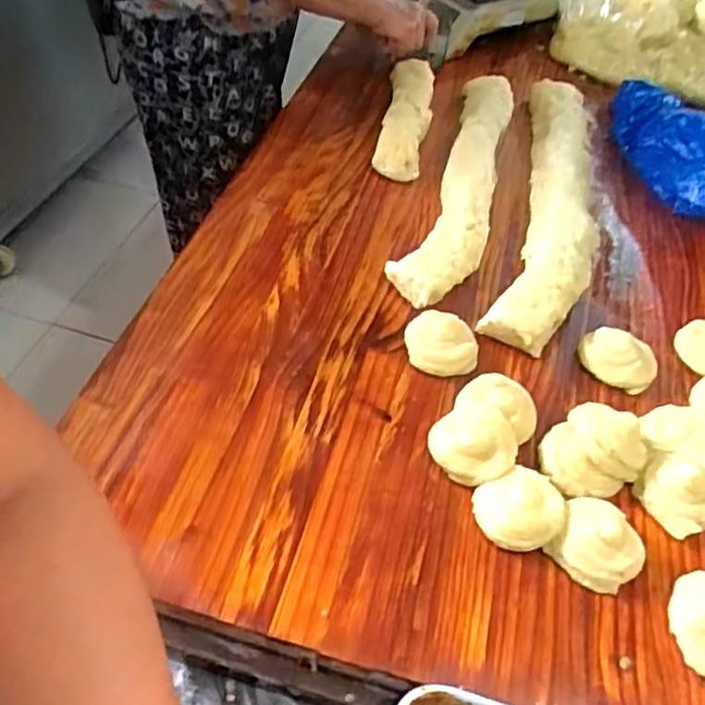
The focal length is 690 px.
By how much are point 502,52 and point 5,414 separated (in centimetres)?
132.8

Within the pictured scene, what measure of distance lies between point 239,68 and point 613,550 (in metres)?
0.88

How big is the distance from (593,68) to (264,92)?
0.65m

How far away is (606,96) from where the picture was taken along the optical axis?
55.13 inches

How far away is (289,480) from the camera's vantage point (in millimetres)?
639

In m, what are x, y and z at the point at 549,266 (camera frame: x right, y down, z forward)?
(0.235, -0.102, 0.823)

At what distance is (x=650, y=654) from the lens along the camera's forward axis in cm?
56.2

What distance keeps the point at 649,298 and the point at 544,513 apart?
1.346 ft

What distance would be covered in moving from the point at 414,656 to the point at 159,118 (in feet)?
3.10

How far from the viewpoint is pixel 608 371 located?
76.4cm

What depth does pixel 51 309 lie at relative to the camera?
5.621ft

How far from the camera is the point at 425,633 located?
552 mm

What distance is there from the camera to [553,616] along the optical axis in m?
0.57

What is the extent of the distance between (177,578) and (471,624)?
0.794ft

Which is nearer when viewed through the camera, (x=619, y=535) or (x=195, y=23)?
(x=619, y=535)

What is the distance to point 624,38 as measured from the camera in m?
1.28

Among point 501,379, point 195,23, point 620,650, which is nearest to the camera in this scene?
point 620,650

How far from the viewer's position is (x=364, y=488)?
637 mm

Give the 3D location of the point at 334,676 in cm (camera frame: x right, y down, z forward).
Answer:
(-1.4, 25.9, 55.0)

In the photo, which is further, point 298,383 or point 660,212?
point 660,212

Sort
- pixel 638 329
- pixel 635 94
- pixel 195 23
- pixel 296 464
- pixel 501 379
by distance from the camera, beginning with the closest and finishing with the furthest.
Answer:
pixel 296 464, pixel 501 379, pixel 638 329, pixel 195 23, pixel 635 94

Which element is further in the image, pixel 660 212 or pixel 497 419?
pixel 660 212

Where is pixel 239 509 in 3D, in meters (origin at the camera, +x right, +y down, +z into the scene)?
(-0.100, 0.139, 0.610)
